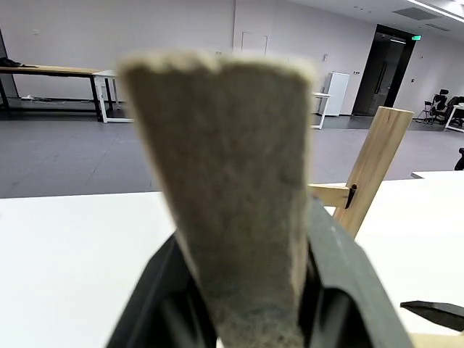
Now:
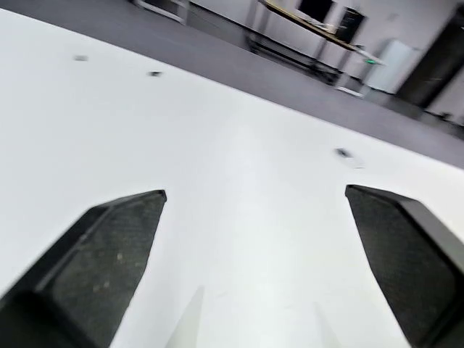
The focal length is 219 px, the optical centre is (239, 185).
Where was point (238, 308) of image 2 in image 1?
out of view
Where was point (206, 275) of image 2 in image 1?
out of view
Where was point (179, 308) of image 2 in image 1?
out of view
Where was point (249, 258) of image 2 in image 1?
out of view
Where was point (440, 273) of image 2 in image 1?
on the gripper
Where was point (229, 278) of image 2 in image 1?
out of view
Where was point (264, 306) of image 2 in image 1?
out of view
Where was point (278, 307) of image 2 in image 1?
out of view
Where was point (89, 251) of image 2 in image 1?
on the gripper
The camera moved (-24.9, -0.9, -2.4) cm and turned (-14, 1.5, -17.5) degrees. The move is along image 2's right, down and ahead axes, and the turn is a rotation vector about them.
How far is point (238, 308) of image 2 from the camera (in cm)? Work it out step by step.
In image 1: out of view, so can't triangulate
Depth by eye ≈ 18.4 cm
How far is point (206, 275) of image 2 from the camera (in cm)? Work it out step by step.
In image 1: out of view, so can't triangulate
Depth by eye ≈ 19.5 cm
